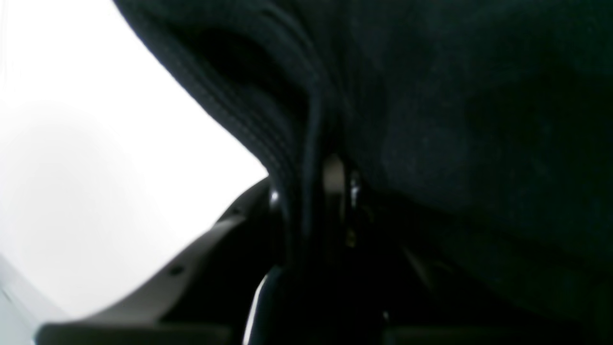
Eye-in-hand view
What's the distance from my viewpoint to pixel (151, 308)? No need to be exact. 0.05 metres
